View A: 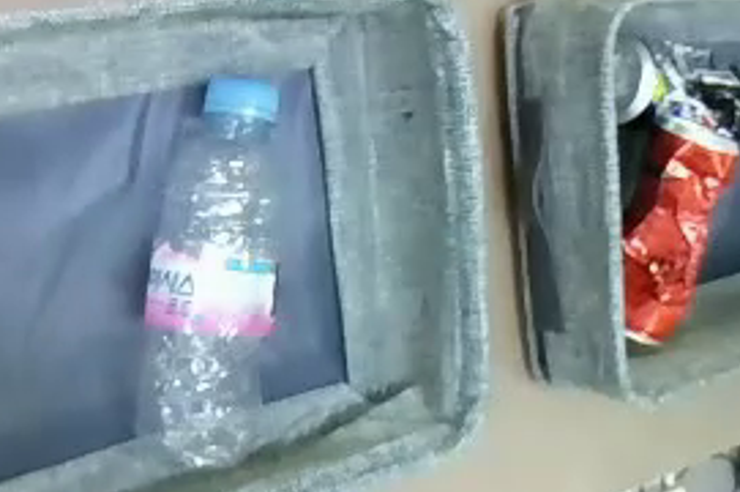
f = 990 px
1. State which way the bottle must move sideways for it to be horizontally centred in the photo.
Right
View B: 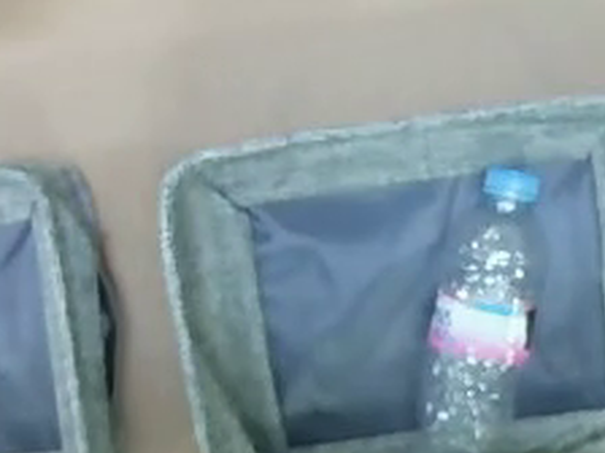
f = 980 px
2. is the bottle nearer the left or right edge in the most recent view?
Right
